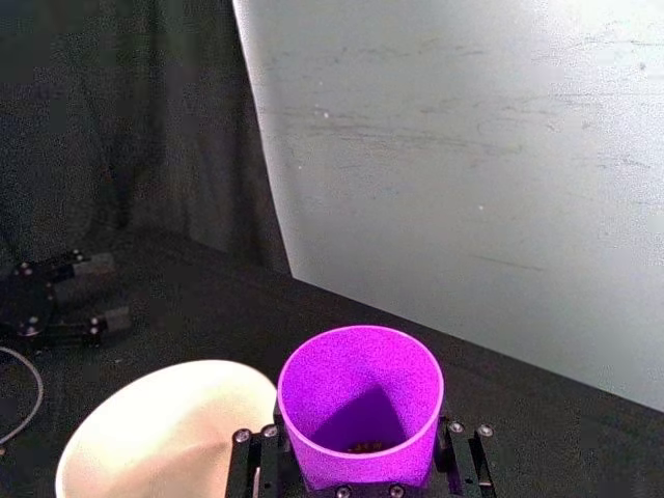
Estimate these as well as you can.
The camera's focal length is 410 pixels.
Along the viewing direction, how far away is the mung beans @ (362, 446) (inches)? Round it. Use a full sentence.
The mung beans @ (362, 446) is at a depth of 7 inches.
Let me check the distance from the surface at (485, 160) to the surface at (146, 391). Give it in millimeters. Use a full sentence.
The distance separating the surface at (485, 160) and the surface at (146, 391) is roughly 571 millimeters.
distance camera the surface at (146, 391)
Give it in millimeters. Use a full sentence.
Relative to the camera, the surface at (146, 391) sits at a depth of 300 millimeters.
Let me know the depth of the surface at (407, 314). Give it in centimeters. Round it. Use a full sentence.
The range from the camera to the surface at (407, 314) is 88 centimeters.
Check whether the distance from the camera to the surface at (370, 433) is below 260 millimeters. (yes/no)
yes
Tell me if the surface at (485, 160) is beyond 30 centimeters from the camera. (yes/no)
yes
